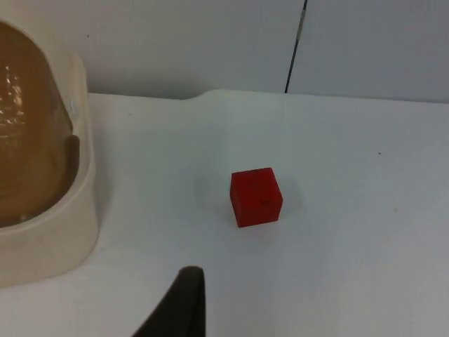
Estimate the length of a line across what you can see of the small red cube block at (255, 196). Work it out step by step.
Physical span ≈ 6.5 cm
Edges: (251, 171), (261, 223)
Span in the image = √((261 − 251)² + (223 − 171)²) = 53 px
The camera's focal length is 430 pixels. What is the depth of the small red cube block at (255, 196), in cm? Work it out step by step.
Depth = focal length × physical span / span in the image = 430 × 6.5 / 53 = 52.7 cm
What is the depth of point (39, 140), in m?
0.38
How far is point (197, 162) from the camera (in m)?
0.58
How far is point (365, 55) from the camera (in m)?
0.60
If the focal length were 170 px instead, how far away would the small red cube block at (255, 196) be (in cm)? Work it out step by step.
Depth = focal length × physical span / span in the image = 170 × 6.5 / 53 = 20.8 cm
